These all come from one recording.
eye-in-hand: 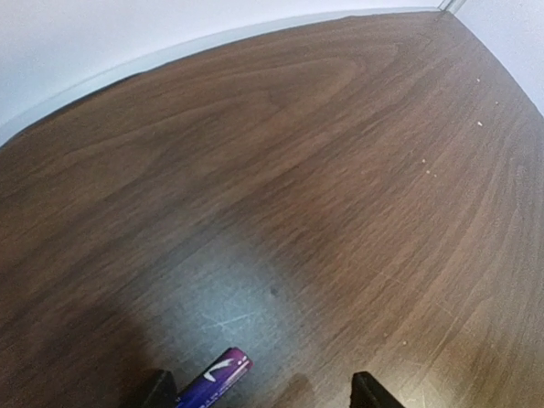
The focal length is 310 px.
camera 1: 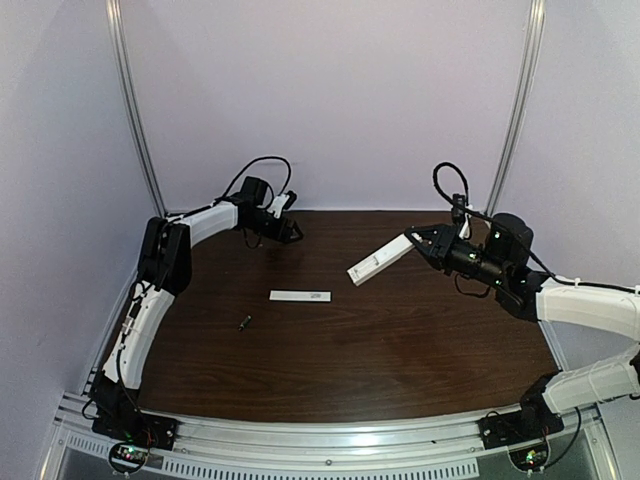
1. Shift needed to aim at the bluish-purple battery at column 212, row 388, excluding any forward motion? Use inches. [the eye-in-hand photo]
0.7 inches to the left, 0.3 inches down
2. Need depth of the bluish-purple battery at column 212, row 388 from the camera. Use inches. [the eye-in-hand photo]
3.9 inches
